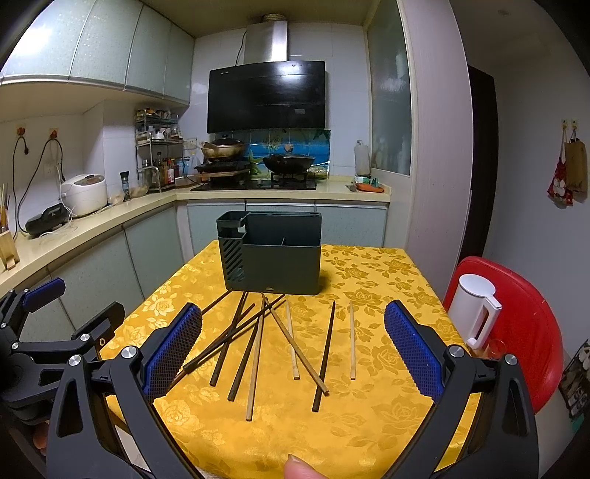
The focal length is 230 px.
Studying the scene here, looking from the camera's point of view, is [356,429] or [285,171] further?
[285,171]

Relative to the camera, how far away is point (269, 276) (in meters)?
0.472

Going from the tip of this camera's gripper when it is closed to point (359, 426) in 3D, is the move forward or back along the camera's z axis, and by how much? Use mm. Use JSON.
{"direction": "forward", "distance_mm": 71}

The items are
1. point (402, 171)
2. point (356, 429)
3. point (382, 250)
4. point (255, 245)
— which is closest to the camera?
point (356, 429)

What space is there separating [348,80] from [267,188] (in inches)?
42.09

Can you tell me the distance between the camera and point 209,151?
1.256 m

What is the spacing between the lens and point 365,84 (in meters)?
1.331

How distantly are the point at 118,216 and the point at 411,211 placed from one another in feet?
4.012

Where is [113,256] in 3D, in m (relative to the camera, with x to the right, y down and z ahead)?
(-0.747, 0.061, 0.723)

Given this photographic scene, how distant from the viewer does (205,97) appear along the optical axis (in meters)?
1.450

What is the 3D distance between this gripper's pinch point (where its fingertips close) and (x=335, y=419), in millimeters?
208

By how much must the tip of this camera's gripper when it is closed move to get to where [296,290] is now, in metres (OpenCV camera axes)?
(0.007, 0.067, 0.350)

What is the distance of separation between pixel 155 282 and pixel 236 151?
90.4 centimetres

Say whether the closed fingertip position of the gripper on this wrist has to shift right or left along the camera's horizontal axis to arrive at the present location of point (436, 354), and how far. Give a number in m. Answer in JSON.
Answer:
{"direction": "right", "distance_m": 0.053}

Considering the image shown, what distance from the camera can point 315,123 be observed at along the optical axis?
1.376 metres

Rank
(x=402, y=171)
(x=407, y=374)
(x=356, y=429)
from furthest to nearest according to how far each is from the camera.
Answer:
(x=402, y=171) > (x=407, y=374) > (x=356, y=429)

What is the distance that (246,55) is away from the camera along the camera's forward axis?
1.224 m

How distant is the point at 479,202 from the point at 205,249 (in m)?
2.000

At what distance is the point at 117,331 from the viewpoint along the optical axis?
32.0 centimetres

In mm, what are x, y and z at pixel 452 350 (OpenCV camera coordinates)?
(60, 41, 63)

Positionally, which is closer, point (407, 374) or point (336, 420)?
point (336, 420)

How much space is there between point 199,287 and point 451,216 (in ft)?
3.288

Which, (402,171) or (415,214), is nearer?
(415,214)

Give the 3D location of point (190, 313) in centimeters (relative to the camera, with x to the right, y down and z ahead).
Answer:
(-4.9, 3.4, 9.7)

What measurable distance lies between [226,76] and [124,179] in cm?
100.6

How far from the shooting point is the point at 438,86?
0.626 metres

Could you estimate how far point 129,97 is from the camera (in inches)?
35.19
